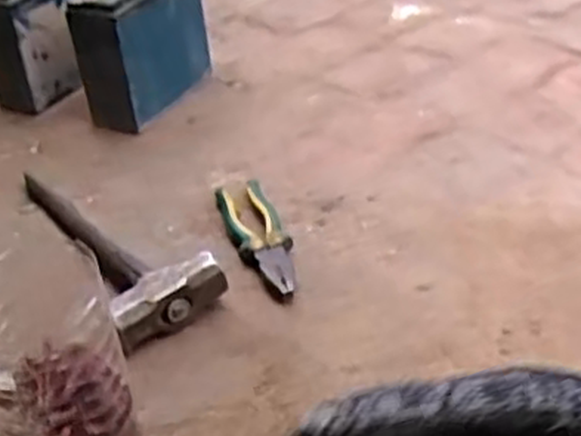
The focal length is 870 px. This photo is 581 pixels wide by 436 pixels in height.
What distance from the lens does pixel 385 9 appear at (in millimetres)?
1360

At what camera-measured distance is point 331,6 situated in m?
1.390

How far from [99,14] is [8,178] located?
0.729ft

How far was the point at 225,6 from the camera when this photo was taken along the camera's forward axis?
1390 mm

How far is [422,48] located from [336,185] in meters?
0.394

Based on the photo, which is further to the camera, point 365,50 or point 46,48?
point 365,50

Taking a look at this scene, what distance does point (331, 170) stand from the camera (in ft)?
3.203

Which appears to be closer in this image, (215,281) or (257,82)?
(215,281)

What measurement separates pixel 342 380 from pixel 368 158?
0.330 m

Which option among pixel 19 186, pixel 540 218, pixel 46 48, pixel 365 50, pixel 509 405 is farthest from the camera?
pixel 365 50

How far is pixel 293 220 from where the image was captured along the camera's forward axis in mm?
907

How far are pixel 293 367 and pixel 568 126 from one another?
489 millimetres

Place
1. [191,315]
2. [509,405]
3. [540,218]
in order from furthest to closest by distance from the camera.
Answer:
[540,218] → [191,315] → [509,405]

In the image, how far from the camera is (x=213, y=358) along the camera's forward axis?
2.500 feet

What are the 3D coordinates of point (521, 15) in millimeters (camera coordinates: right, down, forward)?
(343, -302, 1313)

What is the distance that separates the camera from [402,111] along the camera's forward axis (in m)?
1.078

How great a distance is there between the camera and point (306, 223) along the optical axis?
90.4 cm

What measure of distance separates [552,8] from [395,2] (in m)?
0.236

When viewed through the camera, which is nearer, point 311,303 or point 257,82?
point 311,303

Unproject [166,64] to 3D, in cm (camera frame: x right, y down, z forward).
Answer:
(-15.7, -19.5, 110.2)

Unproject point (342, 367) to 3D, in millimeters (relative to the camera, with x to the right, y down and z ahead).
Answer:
(43, 125, 734)

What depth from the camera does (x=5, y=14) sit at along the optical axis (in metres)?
1.067

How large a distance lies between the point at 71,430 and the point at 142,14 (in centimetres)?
57.5
